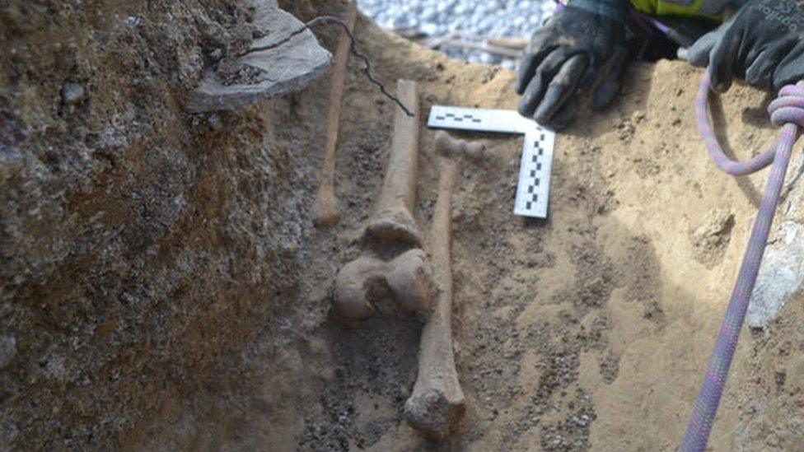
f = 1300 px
the black and white scale at x=531, y=150 real width (m): 0.09
the bone fragment at x=437, y=334 real-world length (m): 0.24
depth of the black and white scale at x=531, y=150 (m): 1.26
